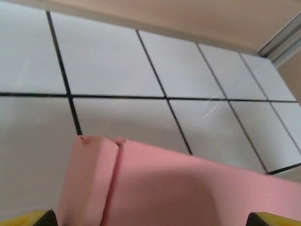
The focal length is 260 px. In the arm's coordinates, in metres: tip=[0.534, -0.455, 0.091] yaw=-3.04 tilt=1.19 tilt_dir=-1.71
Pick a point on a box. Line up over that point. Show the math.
Box: at (188, 219)
Going straight down, the gripper lands at: (152, 223)
Gap right in the picture ≈ 0.015 m
Gap up in the picture ≈ 0.003 m
Picture right, in the arm's axes = (cos(yaw), sin(yaw)) = (cos(-3.04), sin(-3.04)) = (-0.995, -0.101)
Picture up, in the arm's axes = (-sin(yaw), cos(yaw)) = (0.101, -0.995)
Move = gap right * picture right + gap up * picture up = 0.015 * (-0.995, -0.101) + 0.003 * (0.101, -0.995) = (-0.015, -0.005) m
Target = tip + move = (0.534, -0.455) + (-0.015, -0.005) = (0.519, -0.460) m
Length of the move = sqrt((-0.015)^2 + (-0.005)^2) = 0.016 m
Lined up already (within 0.02 m)? 0.016 < 0.02, so yes
